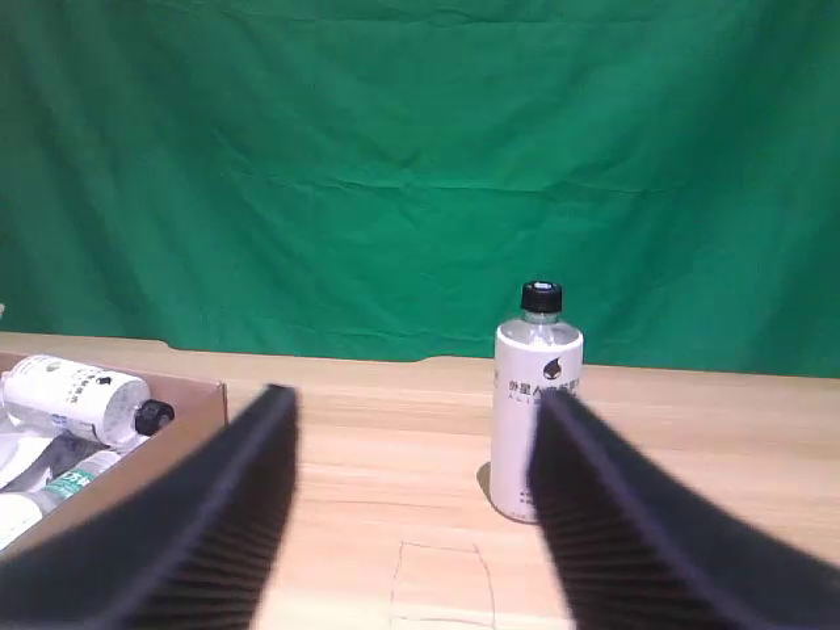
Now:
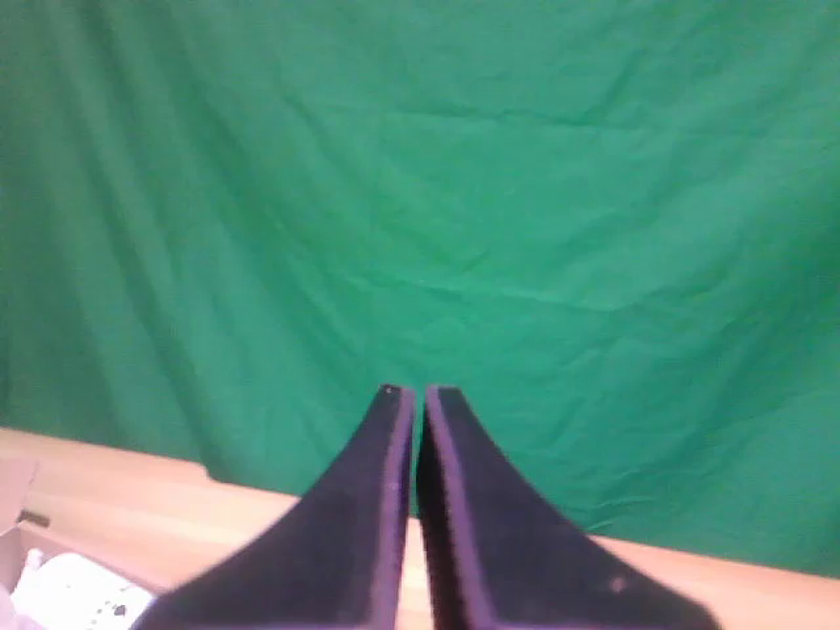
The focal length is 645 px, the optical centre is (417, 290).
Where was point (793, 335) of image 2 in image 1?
[695, 198]
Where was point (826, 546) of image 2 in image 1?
hidden
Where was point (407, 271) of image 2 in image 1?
[349, 171]
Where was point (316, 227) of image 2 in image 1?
[260, 136]
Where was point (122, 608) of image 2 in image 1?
[107, 379]
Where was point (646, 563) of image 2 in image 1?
[582, 373]
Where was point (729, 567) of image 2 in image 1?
[653, 371]
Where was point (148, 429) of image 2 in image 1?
hidden
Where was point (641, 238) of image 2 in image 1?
[559, 120]
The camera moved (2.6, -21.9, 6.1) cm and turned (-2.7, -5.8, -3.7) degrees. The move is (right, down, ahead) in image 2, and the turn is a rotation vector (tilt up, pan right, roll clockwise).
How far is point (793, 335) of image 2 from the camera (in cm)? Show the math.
Match in image 1: (695, 198)
Lens distortion: small
Corrected for the turn = (695, 198) rotated by (2.7, 5.8, 3.7) degrees = (786, 183)
Parallax in y = 183 - 335 = -152 px
Pixels from centre = 183 - 290 = -107 px
Depth = (focal length * move down - pixels from centre * move ahead) / parallax = (645 * (-21.9) - (-107) * 6.1) / (-152) = (-14125.5 - (-652.7)) / (-152) = -13472.8 / (-152) = 88.6 cm
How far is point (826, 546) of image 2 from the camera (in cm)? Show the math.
Match in image 1: hidden, so can't triangulate
Depth ≈ 97.0 cm
